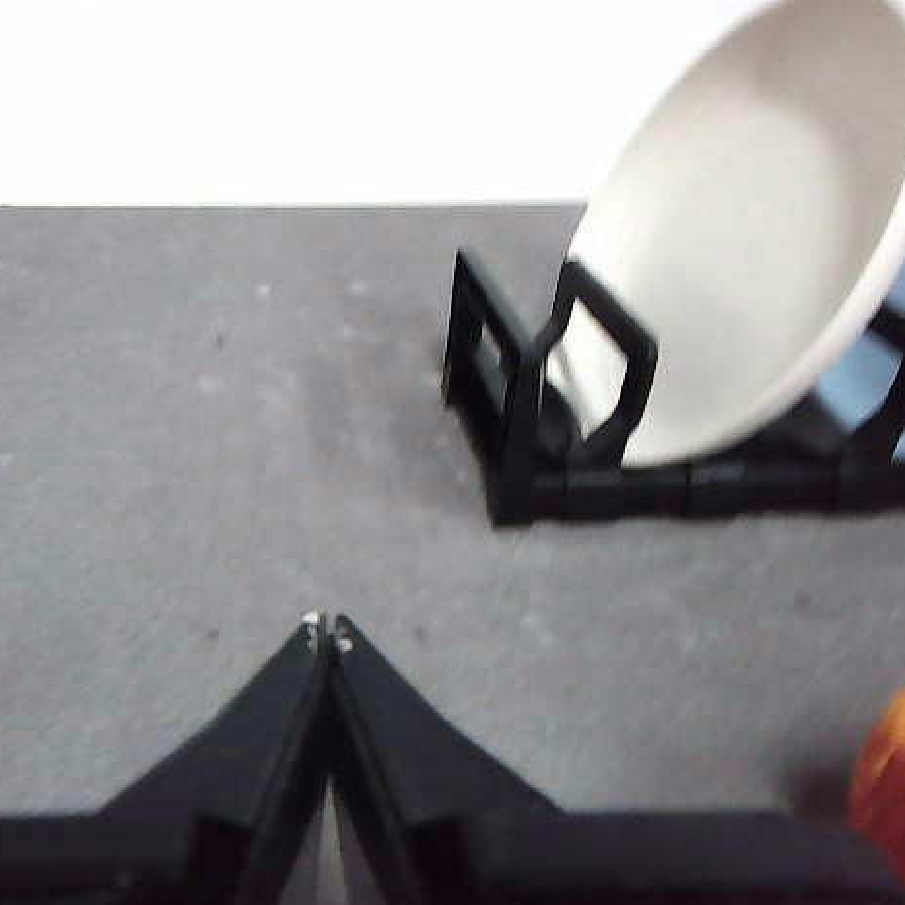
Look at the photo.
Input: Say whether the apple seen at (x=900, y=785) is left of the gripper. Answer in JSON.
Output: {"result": false}
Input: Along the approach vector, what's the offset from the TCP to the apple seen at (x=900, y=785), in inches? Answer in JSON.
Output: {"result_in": 2.0}
